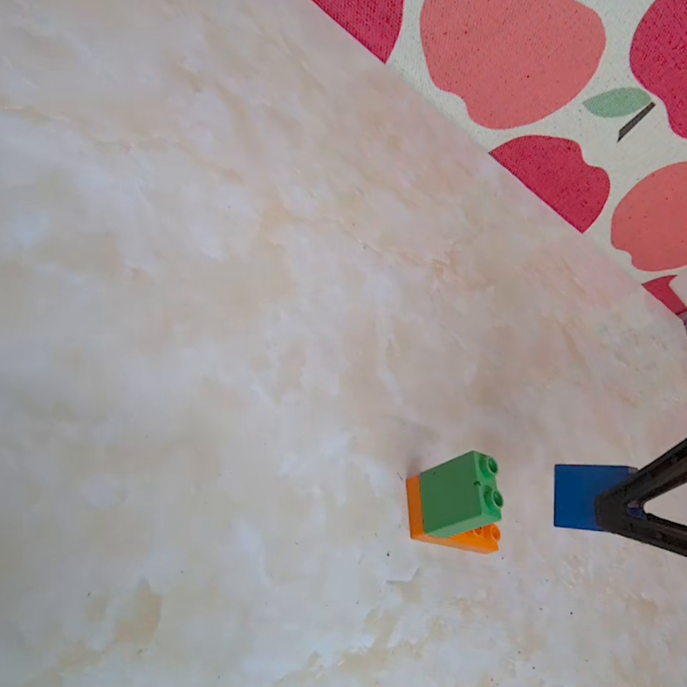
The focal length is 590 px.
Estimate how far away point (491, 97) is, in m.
0.578
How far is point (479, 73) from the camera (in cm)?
55.6
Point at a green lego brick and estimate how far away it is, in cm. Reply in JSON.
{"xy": [458, 485], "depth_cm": 29.5}
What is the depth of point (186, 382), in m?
0.254
